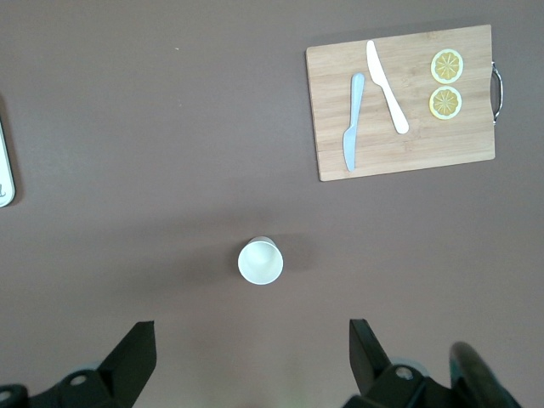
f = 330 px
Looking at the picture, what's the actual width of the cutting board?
approx. 332 millimeters
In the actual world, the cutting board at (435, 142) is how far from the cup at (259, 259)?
approx. 393 millimeters
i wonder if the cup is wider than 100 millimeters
nope
